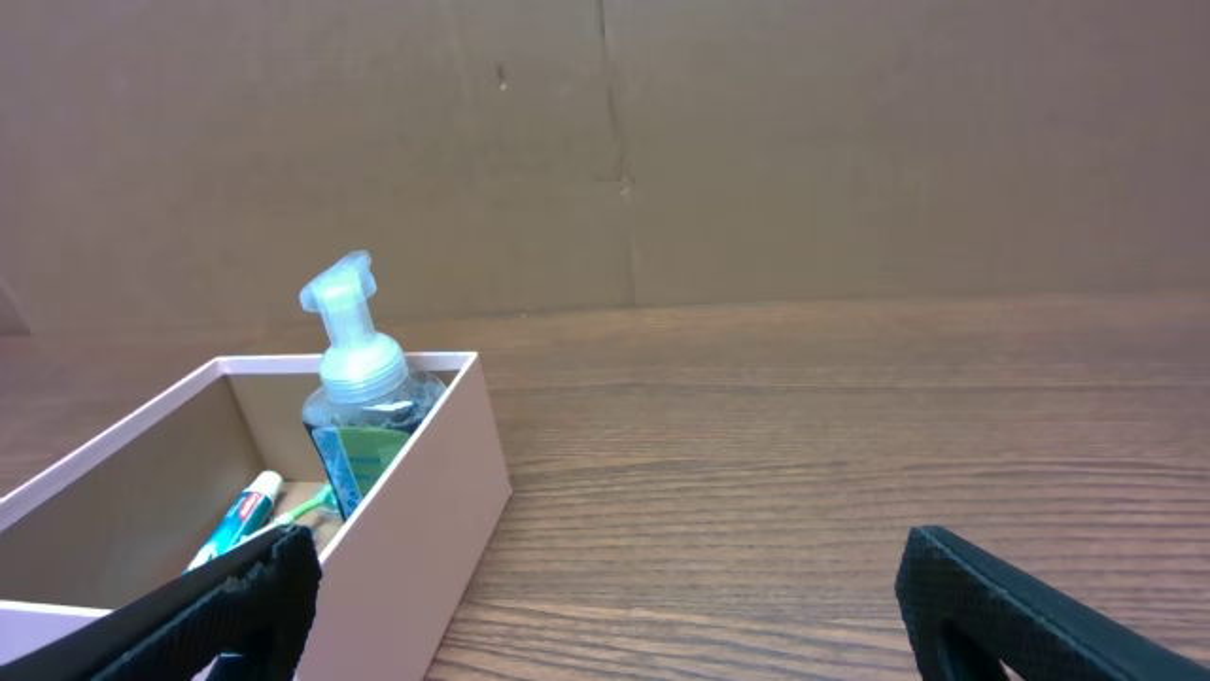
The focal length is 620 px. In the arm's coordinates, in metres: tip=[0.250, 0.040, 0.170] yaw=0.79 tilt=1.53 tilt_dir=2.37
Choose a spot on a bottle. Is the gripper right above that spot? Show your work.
Bottle: pixel (362, 405)
Going straight down, the gripper lands: below the image
Error right in the image ≈ -0.134 m
Error up in the image ≈ 0.194 m
Image right, in the arm's axes = (cos(yaw), sin(yaw)) = (cos(0.79), sin(0.79)) = (0.704, 0.710)
Image up, in the arm's axes = (-sin(yaw), cos(yaw)) = (-0.710, 0.704)
Move = error right × image right + error up × image up = -0.134 × (0.704, 0.710) + 0.194 × (-0.710, 0.704) = (-0.232, 0.041) m
New position = tip + move = (0.250, 0.040) + (-0.232, 0.041) = (0.018, 0.081) m
Length of the move = √((-0.232)² + 0.041²) = 0.236 m
Lined up (within 0.02 m)? 0.236 ≥ 0.02, so no
